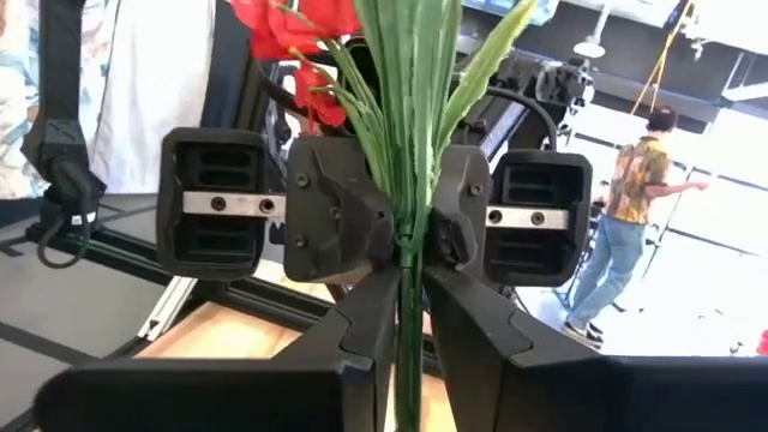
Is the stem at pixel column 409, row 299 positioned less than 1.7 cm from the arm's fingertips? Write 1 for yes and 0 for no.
1
